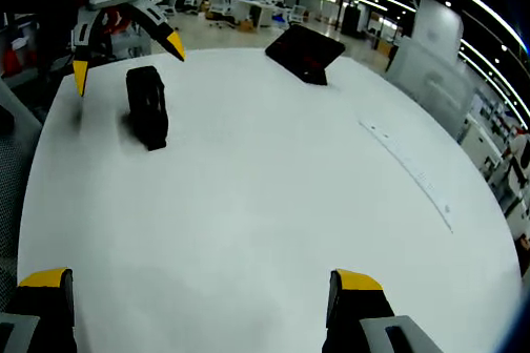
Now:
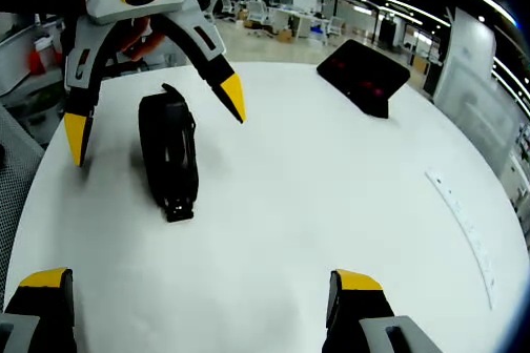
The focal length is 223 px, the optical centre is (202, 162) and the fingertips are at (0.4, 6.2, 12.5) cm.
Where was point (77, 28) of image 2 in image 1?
[78, 13]
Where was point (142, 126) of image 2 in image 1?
[129, 84]
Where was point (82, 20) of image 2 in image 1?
[82, 8]
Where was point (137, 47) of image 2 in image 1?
[113, 29]
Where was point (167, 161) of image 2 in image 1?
[148, 104]
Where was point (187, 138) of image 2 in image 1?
[160, 92]
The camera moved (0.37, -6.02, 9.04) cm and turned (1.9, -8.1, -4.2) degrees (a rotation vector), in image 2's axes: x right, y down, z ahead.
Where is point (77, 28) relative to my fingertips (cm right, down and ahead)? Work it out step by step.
Same point in image 1: (78, 13)
Lens distortion: too large to triangulate
Depth ~ 14.3 cm
Right of the camera ~ -10.7 cm
Down from the camera ~ -11.4 cm
Offset = (right, down, depth) - fingertips = (-10.7, -11.4, 14.3) - (0.4, 6.2, 12.5) = (-11.1, -17.6, 1.8) cm
Would closing now pinch that exact spot? no
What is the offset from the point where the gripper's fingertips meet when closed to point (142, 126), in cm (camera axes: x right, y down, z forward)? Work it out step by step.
Same point in image 1: (129, 84)
Lens distortion: too large to triangulate
Depth ~ 18.8 cm
Right of the camera ~ -5.2 cm
Down from the camera ~ -3.1 cm
Offset = (right, down, depth) - fingertips = (-5.2, -3.1, 18.8) - (0.4, 6.2, 12.5) = (-5.6, -9.3, 6.3) cm
Would closing now pinch that exact spot? no
